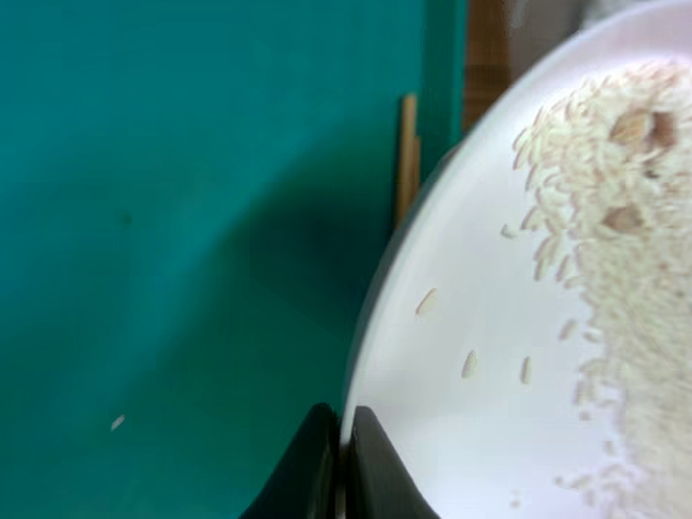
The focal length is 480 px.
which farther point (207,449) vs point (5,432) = point (207,449)
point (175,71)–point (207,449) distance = 0.155 meters
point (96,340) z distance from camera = 0.177 meters
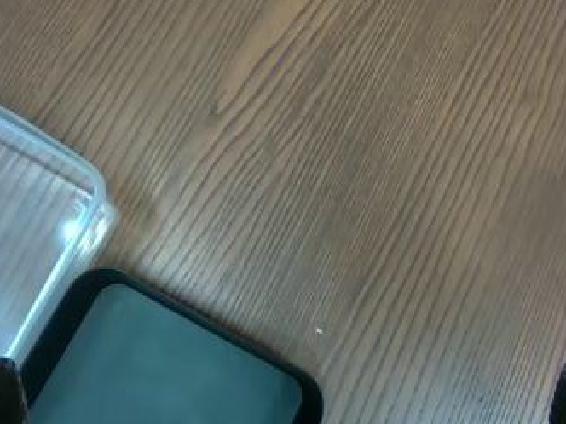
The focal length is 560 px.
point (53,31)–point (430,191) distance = 0.327 meters
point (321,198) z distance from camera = 0.429 meters
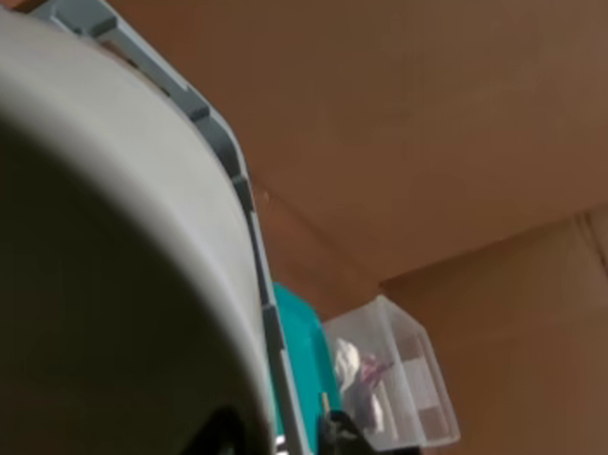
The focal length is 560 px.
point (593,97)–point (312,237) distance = 0.431 meters
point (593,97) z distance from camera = 0.750 meters
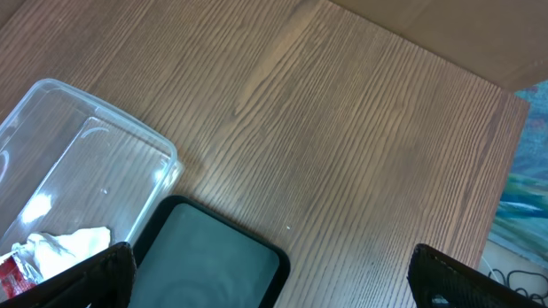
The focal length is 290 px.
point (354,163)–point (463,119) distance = 0.197 meters
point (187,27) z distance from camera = 0.456 meters
